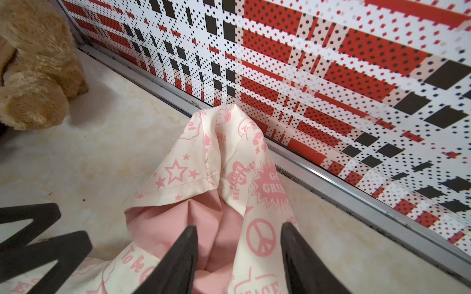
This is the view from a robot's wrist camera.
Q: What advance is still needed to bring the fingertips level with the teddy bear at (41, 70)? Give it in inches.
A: 8.6 in.
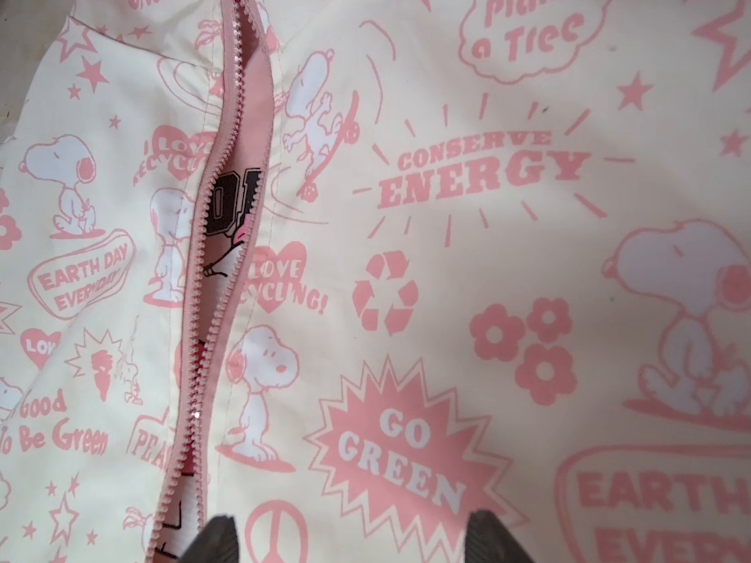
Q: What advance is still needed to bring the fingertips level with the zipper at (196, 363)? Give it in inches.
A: 3.8 in.
